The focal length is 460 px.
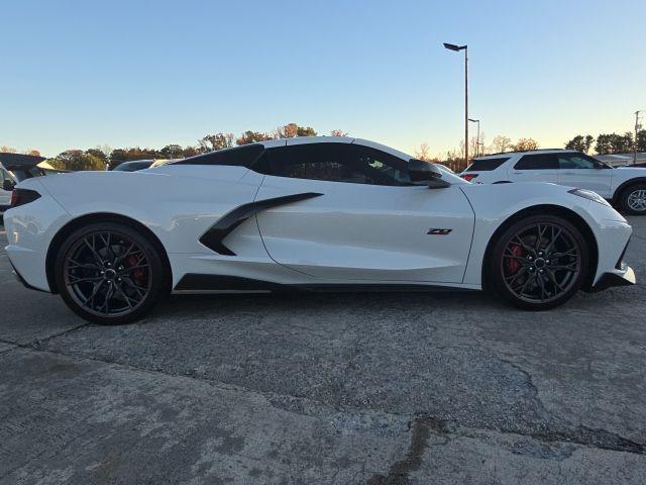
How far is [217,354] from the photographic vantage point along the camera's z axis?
8.79 feet

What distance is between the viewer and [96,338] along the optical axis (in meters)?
2.99

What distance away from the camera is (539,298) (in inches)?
130

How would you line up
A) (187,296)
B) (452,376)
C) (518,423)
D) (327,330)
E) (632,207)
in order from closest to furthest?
(518,423) → (452,376) → (327,330) → (187,296) → (632,207)

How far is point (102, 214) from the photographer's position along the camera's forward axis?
3.18 meters

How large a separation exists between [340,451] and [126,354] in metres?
1.59

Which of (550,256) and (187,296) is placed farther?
(187,296)

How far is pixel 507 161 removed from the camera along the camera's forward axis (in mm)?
10500

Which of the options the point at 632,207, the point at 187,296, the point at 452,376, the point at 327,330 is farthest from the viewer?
the point at 632,207

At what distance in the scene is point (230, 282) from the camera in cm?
322

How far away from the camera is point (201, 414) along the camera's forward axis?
202cm

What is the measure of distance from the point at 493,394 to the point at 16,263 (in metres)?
3.17

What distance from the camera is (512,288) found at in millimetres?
3295

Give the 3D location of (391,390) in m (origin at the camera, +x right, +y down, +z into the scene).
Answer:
(0.33, 0.71, 2.20)

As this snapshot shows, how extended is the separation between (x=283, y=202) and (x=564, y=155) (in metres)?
9.50

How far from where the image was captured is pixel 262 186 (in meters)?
3.26

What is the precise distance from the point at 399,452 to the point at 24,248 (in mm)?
2868

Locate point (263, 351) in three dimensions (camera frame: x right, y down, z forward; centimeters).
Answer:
(-35, 64, 270)

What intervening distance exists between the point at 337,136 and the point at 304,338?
61.3 inches

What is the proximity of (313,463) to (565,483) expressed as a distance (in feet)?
2.85

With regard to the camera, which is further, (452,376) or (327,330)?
(327,330)

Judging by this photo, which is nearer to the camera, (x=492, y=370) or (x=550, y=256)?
(x=492, y=370)

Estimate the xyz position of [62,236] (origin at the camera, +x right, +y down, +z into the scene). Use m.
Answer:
(-1.82, -0.04, 3.18)
